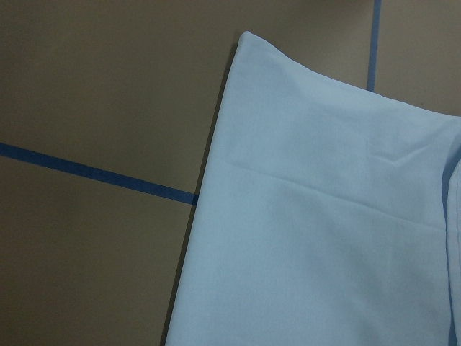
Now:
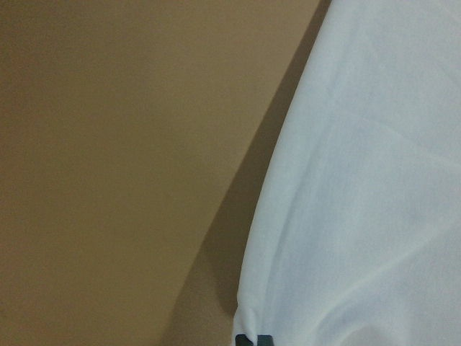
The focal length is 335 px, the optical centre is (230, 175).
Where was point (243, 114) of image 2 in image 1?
out of view
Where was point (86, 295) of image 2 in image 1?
out of view
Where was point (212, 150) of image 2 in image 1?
out of view
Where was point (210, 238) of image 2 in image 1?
out of view
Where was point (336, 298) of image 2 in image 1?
out of view
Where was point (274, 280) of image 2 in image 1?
out of view
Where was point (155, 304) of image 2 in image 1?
out of view
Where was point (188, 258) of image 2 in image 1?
out of view
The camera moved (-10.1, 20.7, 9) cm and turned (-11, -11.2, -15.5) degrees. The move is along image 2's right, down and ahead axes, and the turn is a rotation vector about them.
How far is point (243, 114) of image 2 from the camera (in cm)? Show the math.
Match in image 1: out of view, so can't triangulate
Depth ≈ 19.3 cm
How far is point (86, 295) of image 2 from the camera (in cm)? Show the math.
Match in image 1: out of view, so can't triangulate
Depth ≈ 18.2 cm
